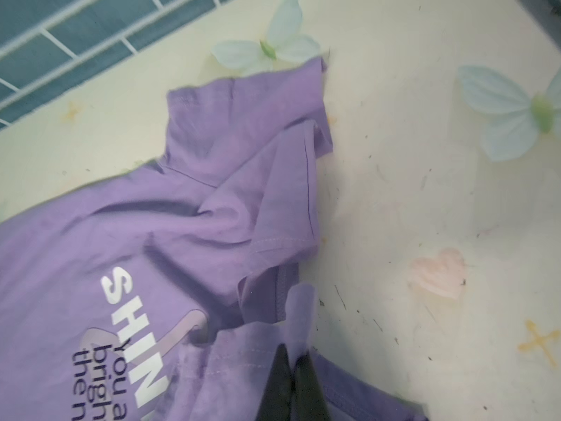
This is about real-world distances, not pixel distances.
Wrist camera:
The distance of the point at (412, 142) from the point at (216, 248) is about 7in.
Between the point at (313, 75) and the point at (145, 55), the nearer to the camera turns out to be the point at (313, 75).
Along the camera's viewing axis, the point at (344, 283) is 7in out.
Between the point at (216, 248) and the point at (72, 162), the one that comes first in depth is the point at (216, 248).
